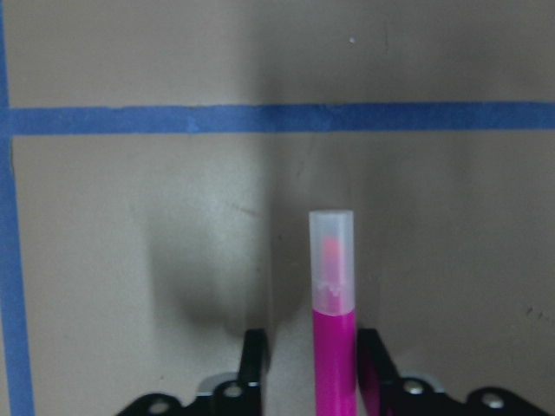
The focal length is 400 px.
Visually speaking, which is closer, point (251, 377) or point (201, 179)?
point (251, 377)

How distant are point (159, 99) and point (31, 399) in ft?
0.42

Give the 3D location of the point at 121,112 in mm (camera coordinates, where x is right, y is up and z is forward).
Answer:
(-57, 35, 145)

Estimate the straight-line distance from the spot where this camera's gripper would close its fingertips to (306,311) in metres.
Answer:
0.02

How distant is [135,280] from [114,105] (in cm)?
6.5

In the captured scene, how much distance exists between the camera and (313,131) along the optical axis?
0.474ft

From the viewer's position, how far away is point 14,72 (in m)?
0.14

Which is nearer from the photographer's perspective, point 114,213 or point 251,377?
point 251,377

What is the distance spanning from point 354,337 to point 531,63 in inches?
4.57

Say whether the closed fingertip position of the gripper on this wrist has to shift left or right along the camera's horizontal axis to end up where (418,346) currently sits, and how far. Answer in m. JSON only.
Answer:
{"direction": "right", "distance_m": 0.041}

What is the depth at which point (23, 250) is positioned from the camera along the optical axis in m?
0.15

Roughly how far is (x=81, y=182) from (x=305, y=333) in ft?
0.33

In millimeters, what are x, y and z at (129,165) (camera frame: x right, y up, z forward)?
(-55, 16, 147)

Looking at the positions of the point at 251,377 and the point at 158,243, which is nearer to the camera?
the point at 251,377

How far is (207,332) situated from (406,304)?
7.6 cm

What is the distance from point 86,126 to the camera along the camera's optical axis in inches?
5.73

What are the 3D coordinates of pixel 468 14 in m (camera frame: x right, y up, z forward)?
(0.066, 0.068, 0.139)

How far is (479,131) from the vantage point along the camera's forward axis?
14.4cm

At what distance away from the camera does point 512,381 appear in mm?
155

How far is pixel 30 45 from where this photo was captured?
0.14 m

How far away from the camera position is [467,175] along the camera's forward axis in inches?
5.74

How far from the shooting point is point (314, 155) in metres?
0.15

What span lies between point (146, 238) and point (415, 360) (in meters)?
0.11

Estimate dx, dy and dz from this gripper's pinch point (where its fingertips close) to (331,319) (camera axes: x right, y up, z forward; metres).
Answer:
(0.006, 0.018, -0.016)
